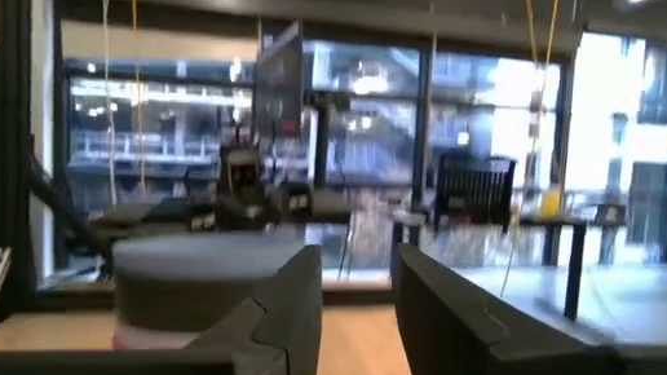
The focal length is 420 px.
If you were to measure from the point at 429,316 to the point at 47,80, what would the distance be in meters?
4.002

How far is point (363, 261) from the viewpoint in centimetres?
380.7

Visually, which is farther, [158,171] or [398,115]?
[398,115]

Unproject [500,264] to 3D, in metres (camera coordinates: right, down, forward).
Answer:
(1.733, 0.798, 4.373)

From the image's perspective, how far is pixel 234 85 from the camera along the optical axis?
3.594 m

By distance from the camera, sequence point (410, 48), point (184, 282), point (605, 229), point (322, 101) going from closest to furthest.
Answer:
point (184, 282)
point (322, 101)
point (605, 229)
point (410, 48)

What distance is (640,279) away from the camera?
4.289 meters

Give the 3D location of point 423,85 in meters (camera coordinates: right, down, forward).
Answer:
(0.850, -0.961, 4.000)

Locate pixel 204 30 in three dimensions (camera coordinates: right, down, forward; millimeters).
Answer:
(-1083, -1321, 3494)

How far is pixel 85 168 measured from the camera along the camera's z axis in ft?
10.981

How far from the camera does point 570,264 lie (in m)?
3.319

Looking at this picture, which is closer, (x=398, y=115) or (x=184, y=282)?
(x=184, y=282)

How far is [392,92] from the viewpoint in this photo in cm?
395.8

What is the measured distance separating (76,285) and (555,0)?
4541mm

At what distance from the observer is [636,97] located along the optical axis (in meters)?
4.296

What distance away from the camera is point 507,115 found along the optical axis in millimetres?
4129

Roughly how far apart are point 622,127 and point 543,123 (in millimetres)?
889

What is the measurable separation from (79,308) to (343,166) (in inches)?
131.11

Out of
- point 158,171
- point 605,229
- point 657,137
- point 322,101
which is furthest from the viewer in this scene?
point 657,137

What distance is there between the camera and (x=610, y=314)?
332.6 centimetres

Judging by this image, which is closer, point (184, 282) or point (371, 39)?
point (184, 282)

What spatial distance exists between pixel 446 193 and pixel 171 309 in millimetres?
2361

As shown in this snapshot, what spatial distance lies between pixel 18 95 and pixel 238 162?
37.1 centimetres
